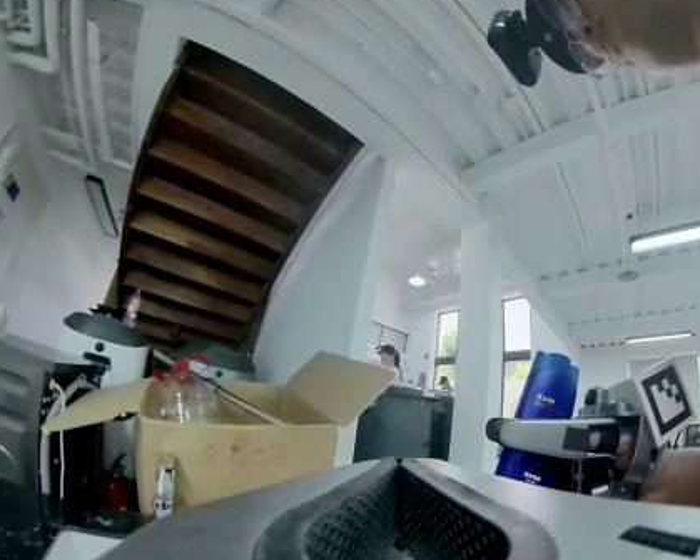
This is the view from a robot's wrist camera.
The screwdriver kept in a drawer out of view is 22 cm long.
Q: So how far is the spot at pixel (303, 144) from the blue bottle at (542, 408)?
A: about 1867 mm
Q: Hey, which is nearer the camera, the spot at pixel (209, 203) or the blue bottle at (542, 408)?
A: the blue bottle at (542, 408)
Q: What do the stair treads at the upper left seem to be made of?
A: The stair treads seem to be made of dark wood.
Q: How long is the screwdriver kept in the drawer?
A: 22 cm
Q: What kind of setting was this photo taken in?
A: It was taken indoors, in a white-walled workshop-like space with a high ceiling.
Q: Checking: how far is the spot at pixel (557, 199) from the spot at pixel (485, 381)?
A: about 1658 mm
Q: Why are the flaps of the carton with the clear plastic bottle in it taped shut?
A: They aren't taped shut; the carton's flaps are open.
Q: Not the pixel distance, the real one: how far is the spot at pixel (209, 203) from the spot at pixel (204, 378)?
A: about 1366 mm
